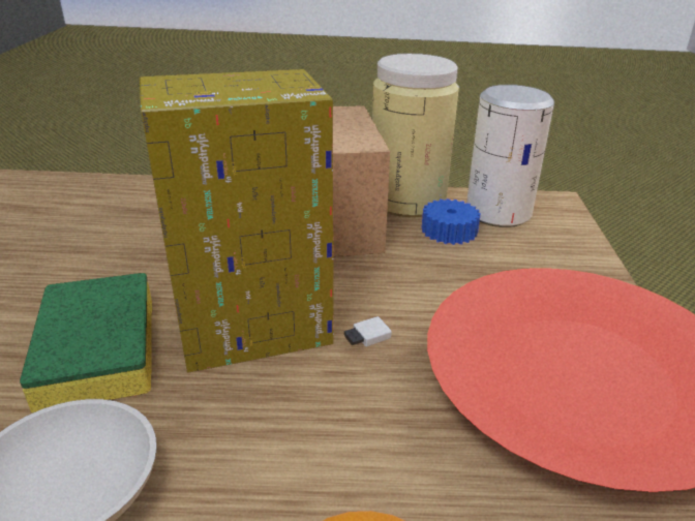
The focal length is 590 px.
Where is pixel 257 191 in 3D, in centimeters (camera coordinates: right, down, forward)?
(-5.1, -3.9, 33.8)

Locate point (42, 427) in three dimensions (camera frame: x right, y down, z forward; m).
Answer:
(-0.165, 0.090, 0.329)

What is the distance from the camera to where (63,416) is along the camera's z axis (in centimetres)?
33.4

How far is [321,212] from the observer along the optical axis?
357 mm

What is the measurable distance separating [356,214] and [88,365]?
0.235 m

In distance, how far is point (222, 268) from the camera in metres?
0.357

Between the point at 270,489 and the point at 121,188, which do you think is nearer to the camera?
the point at 270,489

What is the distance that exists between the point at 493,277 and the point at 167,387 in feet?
0.811

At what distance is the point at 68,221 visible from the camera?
56.4 cm

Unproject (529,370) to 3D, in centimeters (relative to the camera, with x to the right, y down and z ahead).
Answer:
(12.1, 7.3, 38.7)

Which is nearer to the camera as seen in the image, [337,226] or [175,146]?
[175,146]

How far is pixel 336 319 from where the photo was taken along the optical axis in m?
0.439

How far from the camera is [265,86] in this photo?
0.339m

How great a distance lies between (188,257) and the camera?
1.138ft

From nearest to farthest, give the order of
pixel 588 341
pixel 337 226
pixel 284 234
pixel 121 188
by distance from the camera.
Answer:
pixel 284 234 → pixel 588 341 → pixel 337 226 → pixel 121 188

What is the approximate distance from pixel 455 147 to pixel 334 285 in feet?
7.433

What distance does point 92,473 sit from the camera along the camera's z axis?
319 mm

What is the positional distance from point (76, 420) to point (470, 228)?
0.347 metres

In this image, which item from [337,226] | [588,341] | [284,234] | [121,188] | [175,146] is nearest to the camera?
[175,146]

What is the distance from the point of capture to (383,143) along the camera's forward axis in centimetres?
48.4

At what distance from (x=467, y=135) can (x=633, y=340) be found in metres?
2.456

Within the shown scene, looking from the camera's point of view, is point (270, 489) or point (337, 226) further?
point (337, 226)

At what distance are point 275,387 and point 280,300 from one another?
55 millimetres
